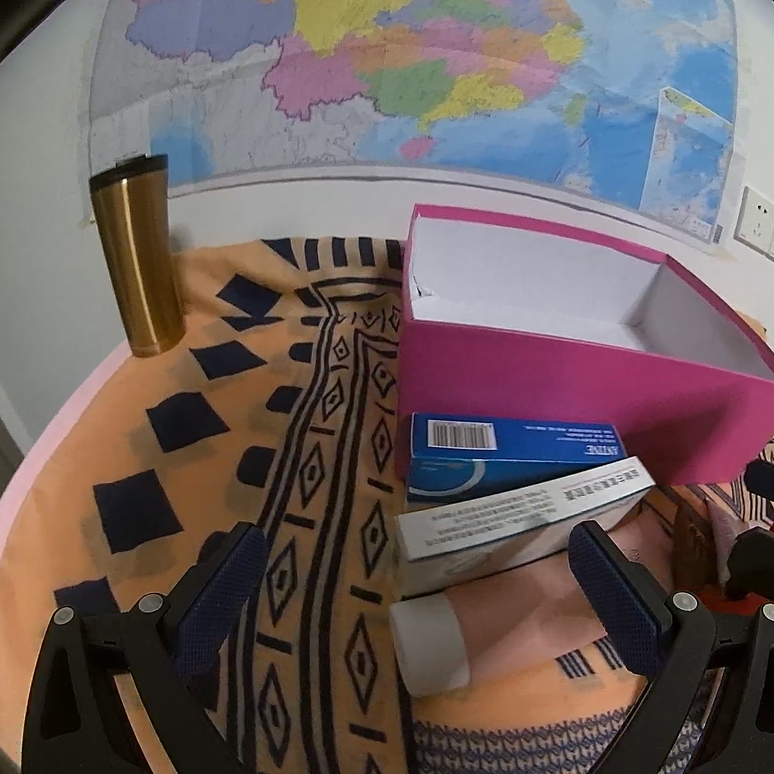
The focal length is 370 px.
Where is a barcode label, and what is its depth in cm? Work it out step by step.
Location: (444, 433)
Edge pixels: (428, 433), (495, 437)
Size in pixels = sqrt((495 - 428)**2 + (437 - 433)**2) = 67 px
Real size ~ 3.1 cm
Distance = focal length * real size / size in pixels = 370 * 3.1 / 67 = 17.1 cm
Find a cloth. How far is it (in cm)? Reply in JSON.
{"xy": [265, 420], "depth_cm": 24.3}
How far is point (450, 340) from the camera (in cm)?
14.6
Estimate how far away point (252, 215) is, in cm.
36.7
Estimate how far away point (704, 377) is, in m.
0.150
